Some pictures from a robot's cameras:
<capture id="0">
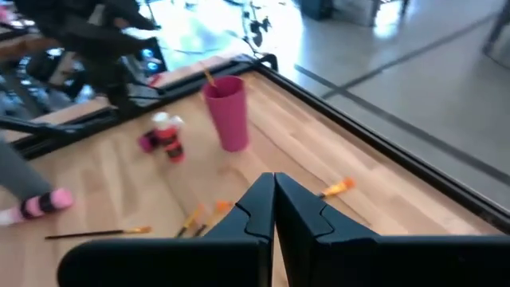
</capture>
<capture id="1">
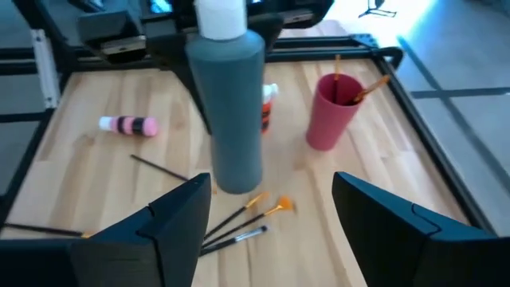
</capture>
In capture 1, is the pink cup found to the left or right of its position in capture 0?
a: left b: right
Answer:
b
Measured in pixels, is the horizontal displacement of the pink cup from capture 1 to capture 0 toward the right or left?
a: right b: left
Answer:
b
